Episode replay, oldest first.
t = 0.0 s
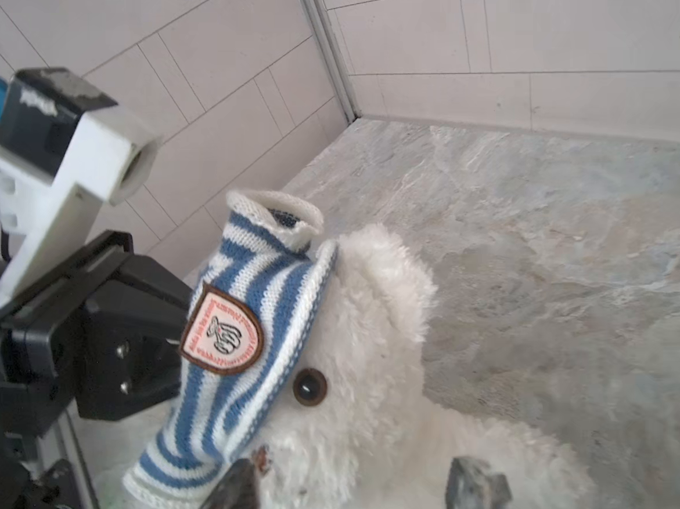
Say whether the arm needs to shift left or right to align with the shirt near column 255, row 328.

Left.

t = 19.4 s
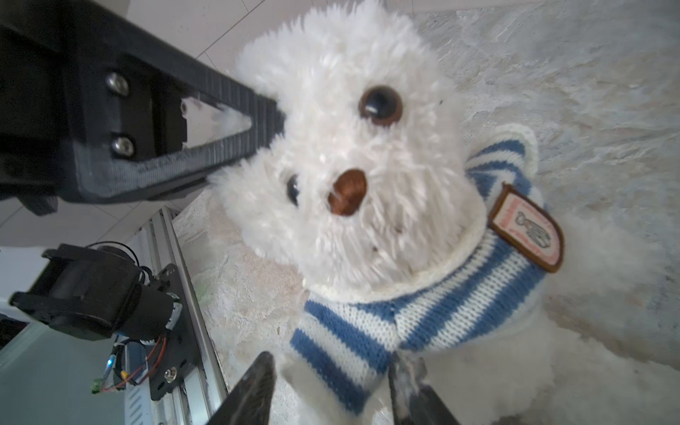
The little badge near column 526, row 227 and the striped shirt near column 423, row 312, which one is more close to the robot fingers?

The striped shirt.

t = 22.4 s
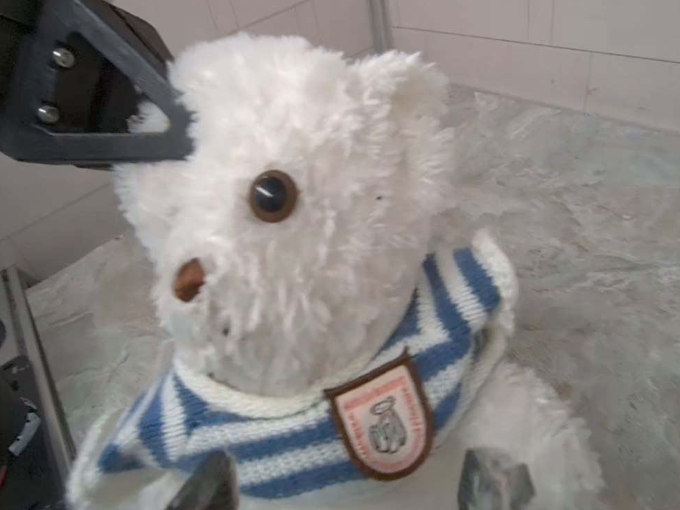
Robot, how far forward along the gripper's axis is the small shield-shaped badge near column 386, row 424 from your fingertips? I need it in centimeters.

Roughly 4 centimeters.

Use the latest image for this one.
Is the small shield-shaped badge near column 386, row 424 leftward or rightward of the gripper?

Right.

